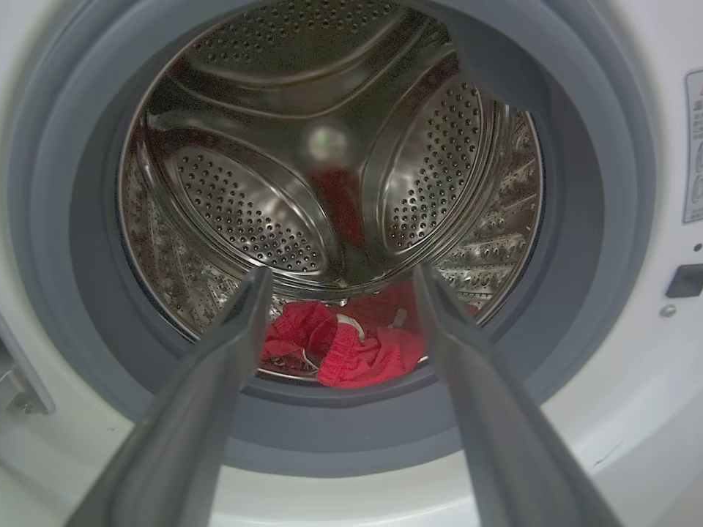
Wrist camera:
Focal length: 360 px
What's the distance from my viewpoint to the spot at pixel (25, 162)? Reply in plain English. The distance from the camera to the spot at pixel (25, 162) is 15.3 centimeters.
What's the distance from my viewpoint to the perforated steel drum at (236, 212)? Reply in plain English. The distance from the camera to the perforated steel drum at (236, 212) is 59.0 centimeters.
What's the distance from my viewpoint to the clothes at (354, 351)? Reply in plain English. The distance from the camera to the clothes at (354, 351) is 32.3 centimeters.
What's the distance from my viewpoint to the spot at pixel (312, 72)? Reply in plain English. The distance from the camera to the spot at pixel (312, 72) is 47.8 centimeters.
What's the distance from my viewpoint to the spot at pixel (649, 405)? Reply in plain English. The distance from the camera to the spot at pixel (649, 405) is 25.3 centimeters.
